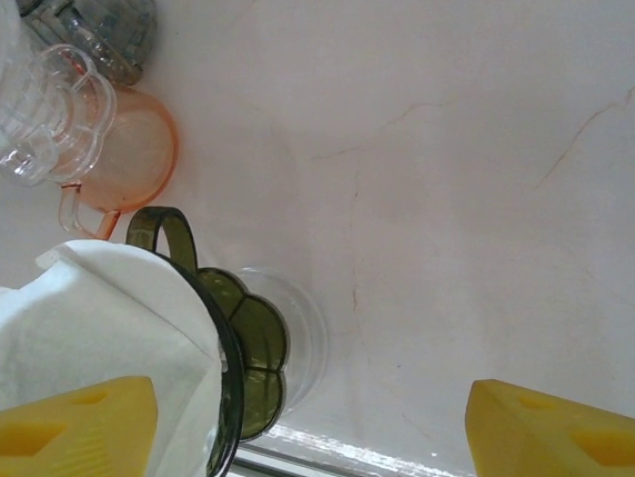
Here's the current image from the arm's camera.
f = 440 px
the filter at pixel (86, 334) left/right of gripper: Left
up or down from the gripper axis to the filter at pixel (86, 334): Down
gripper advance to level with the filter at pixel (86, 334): 6.1 centimetres
